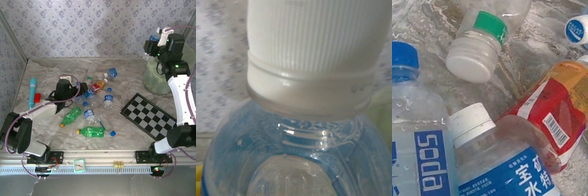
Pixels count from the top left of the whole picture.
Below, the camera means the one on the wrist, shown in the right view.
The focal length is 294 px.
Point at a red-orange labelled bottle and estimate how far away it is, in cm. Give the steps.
Position in the image: (561, 105)
Edges: (539, 81), (585, 126)
Span in pixels = sqrt((585 - 539)^2 + (126 - 81)^2) = 64 px
True span: about 5.1 cm
Distance = focal length * true span / span in pixels = 294 * 5.1 / 64 = 23.4 cm
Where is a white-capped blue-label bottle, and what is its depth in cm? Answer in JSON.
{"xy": [508, 194], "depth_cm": 16.9}
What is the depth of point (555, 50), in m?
0.332
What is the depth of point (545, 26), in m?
0.340
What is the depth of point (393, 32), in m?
0.238
